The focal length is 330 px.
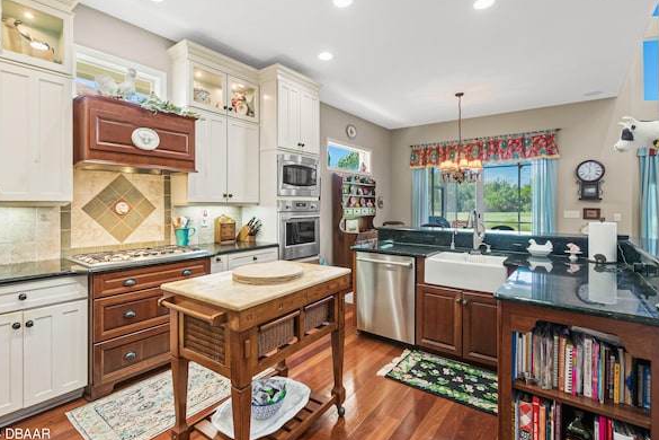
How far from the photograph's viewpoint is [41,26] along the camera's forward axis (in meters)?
2.26

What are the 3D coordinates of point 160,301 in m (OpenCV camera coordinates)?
(-0.83, 0.40, 1.60)

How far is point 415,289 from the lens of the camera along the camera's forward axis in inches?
118

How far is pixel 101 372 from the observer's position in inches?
87.4

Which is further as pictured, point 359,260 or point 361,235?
point 361,235

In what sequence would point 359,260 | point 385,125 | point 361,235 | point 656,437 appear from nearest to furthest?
1. point 656,437
2. point 359,260
3. point 361,235
4. point 385,125

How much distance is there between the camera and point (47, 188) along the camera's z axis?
2.22 metres

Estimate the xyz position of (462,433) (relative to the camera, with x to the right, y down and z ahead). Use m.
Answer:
(0.77, 1.24, 1.97)

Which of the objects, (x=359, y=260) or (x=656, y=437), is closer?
(x=656, y=437)

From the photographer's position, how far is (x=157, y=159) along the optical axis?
270 cm

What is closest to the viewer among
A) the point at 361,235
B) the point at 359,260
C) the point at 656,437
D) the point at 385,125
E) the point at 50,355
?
the point at 656,437

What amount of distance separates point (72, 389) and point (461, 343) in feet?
9.28

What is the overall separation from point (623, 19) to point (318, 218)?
339 centimetres

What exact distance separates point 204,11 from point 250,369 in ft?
9.11

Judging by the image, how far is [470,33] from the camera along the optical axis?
309 cm

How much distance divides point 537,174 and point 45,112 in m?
6.33

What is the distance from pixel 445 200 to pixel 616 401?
531cm

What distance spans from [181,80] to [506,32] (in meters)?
3.05

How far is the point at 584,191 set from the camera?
17.0ft

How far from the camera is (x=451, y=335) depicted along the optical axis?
9.28 feet

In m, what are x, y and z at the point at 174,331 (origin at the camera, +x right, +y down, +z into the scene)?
(-0.78, 0.55, 1.64)

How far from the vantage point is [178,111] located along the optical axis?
9.14ft
